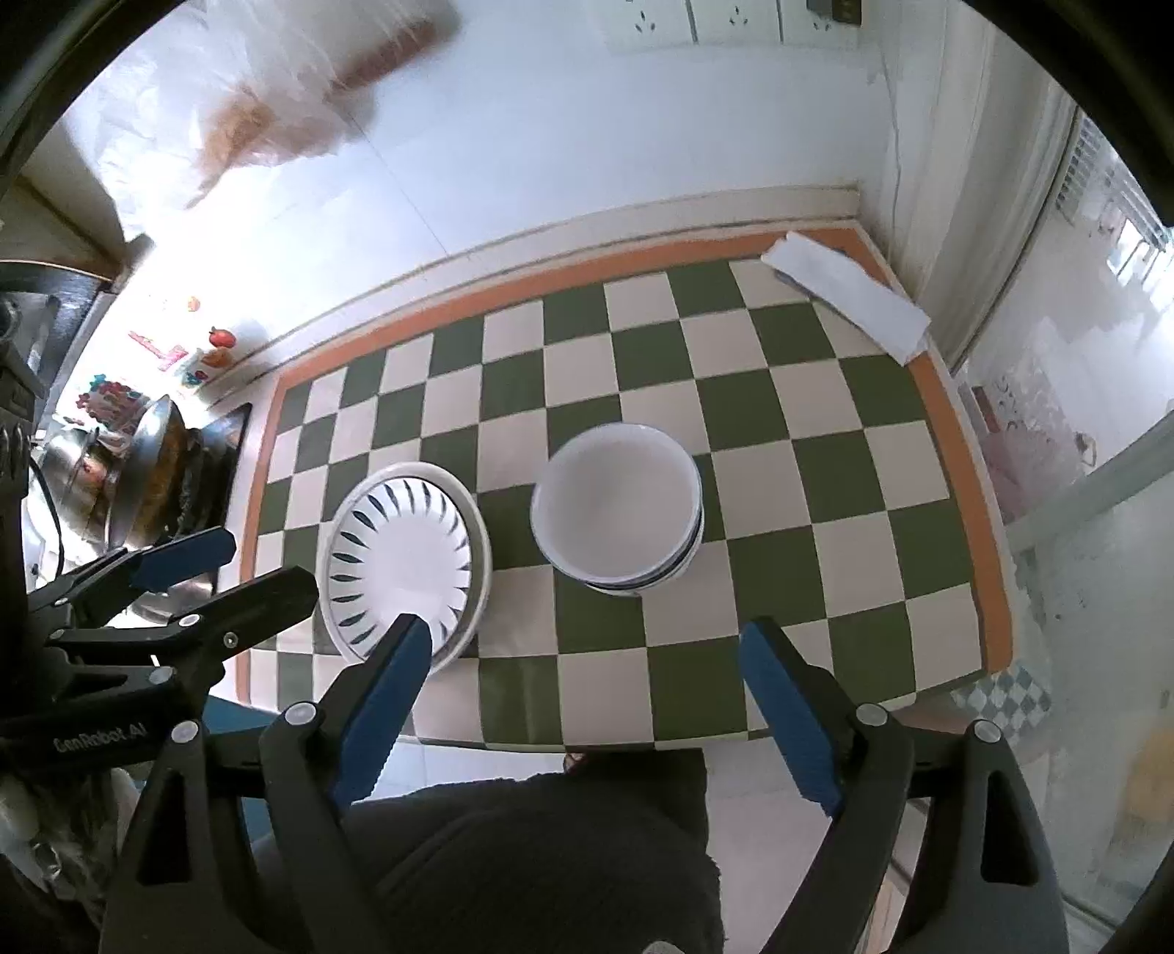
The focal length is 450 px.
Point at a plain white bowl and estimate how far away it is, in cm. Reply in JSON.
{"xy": [617, 514], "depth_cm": 30.4}
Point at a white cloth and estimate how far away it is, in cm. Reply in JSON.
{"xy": [890, 319], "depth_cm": 36.8}
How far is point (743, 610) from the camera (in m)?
0.34
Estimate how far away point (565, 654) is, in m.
0.37
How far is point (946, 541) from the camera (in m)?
0.30
